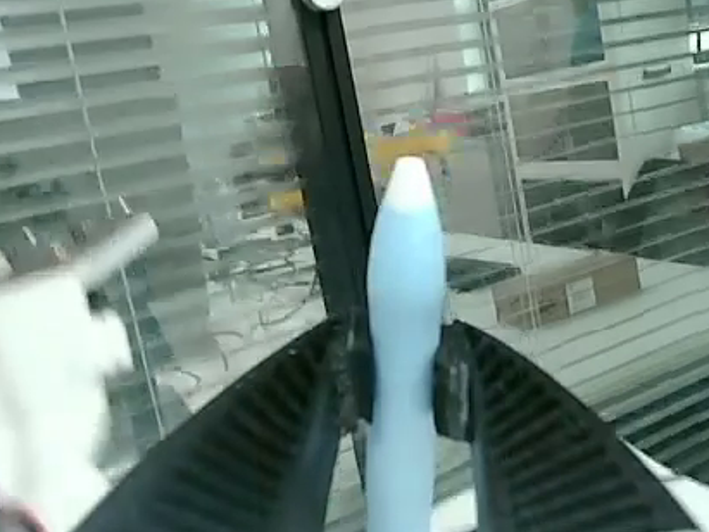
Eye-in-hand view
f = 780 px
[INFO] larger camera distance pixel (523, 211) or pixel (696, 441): pixel (696, 441)
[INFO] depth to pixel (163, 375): 61.8 centimeters
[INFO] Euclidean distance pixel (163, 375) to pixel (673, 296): 48.2 centimeters
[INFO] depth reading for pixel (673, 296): 74.9 centimeters
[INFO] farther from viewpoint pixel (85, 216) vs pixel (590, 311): pixel (590, 311)
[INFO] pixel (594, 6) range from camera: 66.1 centimeters
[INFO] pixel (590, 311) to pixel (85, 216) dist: 44.3 centimeters
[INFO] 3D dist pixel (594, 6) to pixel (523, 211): 19.3 centimeters
